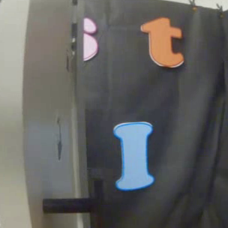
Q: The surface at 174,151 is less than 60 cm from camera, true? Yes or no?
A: Yes
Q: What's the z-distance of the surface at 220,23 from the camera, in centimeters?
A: 32.0 cm
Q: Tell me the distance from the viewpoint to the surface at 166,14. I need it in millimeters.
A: 299 mm
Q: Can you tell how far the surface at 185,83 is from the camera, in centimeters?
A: 29.2 cm
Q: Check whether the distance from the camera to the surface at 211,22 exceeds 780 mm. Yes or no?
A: No
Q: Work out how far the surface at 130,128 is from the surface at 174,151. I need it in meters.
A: 0.062 m
